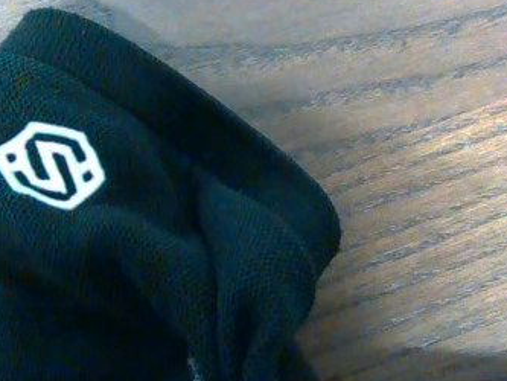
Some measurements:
Suppose two copies of the white logo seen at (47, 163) slid sideways at the same speed in opposite directions. Which way, right or left, is the one that exits the photo last going?
A) left
B) right
B
Where would you grab the black fabric seen at (149, 278), its left or right side, to pull it out toward the nearest side edge of the image?
A) left
B) right
A
Suppose the white logo moved straight down the image without any sideways drift. Would it end up in the right half of the frame?
A) no
B) yes
A
